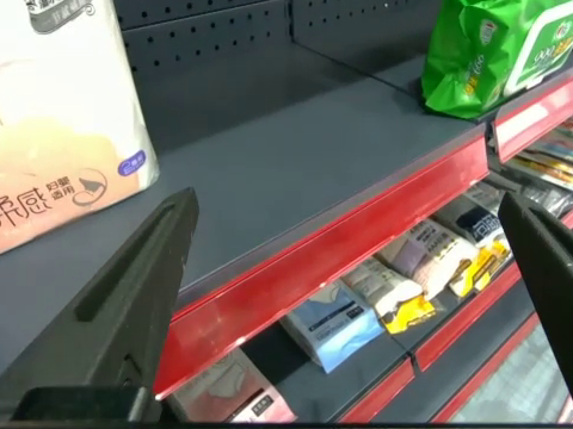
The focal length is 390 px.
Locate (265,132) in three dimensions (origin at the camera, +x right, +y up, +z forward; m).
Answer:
(-0.018, 0.073, 0.359)

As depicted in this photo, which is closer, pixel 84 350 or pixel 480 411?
pixel 84 350

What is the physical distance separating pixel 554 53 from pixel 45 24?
0.405m

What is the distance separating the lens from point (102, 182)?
28.8cm

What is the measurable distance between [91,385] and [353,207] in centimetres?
22.9

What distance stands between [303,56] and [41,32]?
329 mm

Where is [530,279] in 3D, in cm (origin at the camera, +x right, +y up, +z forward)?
(7.0, -1.9, 10.5)

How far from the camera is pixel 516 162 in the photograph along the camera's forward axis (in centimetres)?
92.2

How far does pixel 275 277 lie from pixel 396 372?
1.512 ft

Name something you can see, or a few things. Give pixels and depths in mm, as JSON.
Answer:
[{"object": "green wipes pack", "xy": [501, 54], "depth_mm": 306}, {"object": "toilet paper pack", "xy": [23, 131], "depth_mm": 244}, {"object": "top shelf", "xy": [297, 142], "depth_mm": 342}]

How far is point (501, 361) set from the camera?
103.3 centimetres

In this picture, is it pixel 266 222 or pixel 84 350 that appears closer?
pixel 84 350

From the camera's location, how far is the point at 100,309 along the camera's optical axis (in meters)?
0.084

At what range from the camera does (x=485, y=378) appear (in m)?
0.987

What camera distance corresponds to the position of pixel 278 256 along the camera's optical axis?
0.254 metres

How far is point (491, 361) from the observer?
0.991 meters

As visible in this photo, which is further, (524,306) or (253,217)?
(524,306)

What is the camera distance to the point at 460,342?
3.337ft
